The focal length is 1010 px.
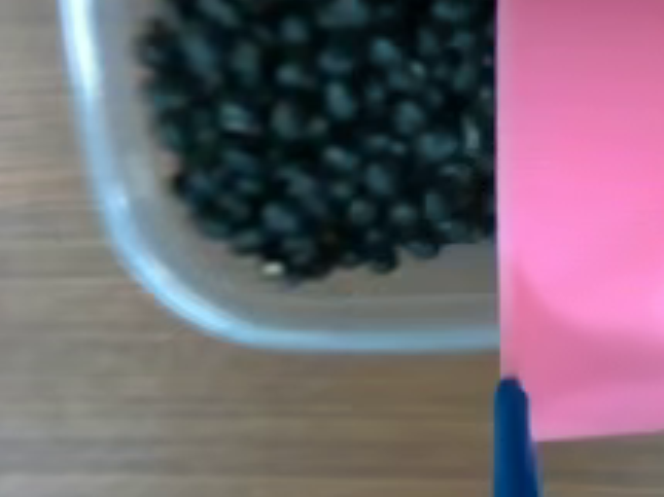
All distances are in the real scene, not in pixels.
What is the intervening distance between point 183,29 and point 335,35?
0.031 metres

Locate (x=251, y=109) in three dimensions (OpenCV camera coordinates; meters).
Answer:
(-0.016, -0.030, 0.227)

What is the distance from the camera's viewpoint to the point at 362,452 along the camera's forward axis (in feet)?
1.029

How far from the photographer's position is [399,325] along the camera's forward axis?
0.224m

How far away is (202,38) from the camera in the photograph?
22.1 cm

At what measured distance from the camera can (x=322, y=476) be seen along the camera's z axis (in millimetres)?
318

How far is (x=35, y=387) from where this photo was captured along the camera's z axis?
32.1 centimetres

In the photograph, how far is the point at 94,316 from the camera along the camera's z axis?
0.312 m

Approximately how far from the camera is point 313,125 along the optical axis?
0.761 ft

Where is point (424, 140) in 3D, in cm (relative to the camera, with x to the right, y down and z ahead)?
(2.3, -2.5, 23.5)

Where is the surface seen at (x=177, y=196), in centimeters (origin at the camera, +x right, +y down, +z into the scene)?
(-3.2, -1.2, 23.3)

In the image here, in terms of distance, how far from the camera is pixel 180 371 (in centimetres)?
31.4

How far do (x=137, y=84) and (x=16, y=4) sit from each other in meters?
0.082

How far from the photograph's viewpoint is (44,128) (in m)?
0.298
